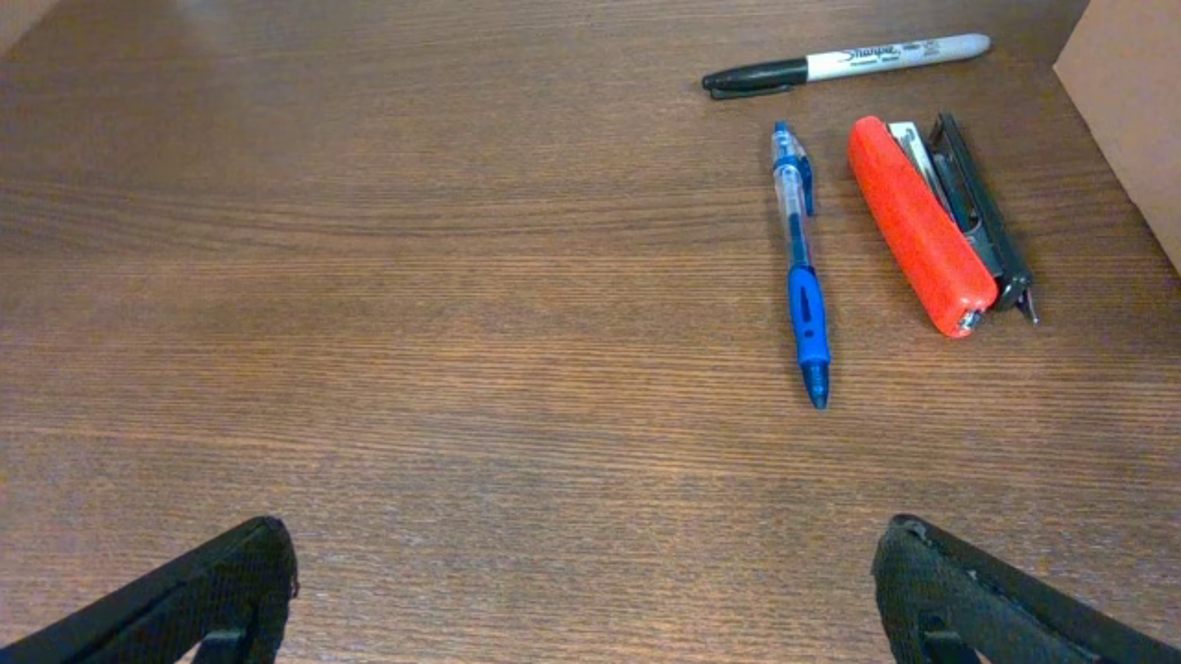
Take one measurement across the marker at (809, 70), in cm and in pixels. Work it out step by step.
True size: about 13.6 cm
Endpoints: (706, 88), (990, 41)
Apparent size = sqrt((990 - 706)^2 + (88 - 41)^2) = 288 px
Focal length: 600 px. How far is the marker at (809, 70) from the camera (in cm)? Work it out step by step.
Depth = focal length * true size / apparent size = 600 * 13.6 / 288 = 28.3 cm
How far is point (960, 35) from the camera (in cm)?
28.7
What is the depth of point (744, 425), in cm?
21.1
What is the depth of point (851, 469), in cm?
19.7
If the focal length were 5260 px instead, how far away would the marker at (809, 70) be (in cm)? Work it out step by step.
Depth = focal length * true size / apparent size = 5260 * 13.6 / 288 = 248.4 cm
